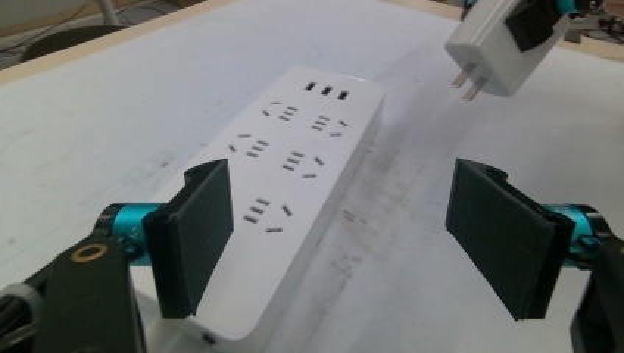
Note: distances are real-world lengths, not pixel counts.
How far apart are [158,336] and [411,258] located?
13.6 cm

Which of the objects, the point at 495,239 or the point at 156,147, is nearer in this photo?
the point at 495,239

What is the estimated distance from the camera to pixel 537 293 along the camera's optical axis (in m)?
0.07

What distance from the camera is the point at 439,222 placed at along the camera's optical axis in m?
0.20

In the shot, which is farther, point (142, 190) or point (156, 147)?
point (156, 147)

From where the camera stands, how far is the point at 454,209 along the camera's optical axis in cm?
10.9

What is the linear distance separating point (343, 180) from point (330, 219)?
0.03m

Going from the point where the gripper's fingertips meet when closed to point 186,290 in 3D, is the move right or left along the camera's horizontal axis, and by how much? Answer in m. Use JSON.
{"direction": "left", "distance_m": 0.039}

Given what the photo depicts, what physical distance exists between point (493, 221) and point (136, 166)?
22.8cm

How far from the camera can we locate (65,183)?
21.7 cm

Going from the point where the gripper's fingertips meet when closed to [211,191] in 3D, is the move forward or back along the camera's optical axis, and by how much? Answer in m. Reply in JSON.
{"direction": "back", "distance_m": 0.025}

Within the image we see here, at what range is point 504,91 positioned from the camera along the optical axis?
0.18 metres

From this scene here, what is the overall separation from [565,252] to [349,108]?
0.18 m

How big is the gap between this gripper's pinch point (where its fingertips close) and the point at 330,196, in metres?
0.07

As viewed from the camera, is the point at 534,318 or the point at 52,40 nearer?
the point at 534,318

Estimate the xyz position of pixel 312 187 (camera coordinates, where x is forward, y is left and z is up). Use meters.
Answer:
(0.182, 0.000, -0.006)

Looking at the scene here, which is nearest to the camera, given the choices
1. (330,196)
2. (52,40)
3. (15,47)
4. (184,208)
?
(184,208)

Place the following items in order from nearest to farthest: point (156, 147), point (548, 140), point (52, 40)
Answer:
point (156, 147) → point (548, 140) → point (52, 40)

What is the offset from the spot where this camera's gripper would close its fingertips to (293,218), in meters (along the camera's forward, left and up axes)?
(0.053, 0.019, -0.014)

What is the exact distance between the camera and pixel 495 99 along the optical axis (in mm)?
307

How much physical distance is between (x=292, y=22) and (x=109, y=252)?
0.42m

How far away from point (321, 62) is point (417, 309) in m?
0.27

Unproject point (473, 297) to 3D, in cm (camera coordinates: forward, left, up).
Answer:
(16.9, -8.6, -6.5)

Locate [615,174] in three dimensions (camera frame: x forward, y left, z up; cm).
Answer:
(24.0, -22.9, 0.2)

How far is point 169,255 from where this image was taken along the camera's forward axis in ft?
0.23

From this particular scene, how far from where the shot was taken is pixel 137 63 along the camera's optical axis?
0.33 meters

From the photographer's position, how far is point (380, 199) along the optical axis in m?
0.21
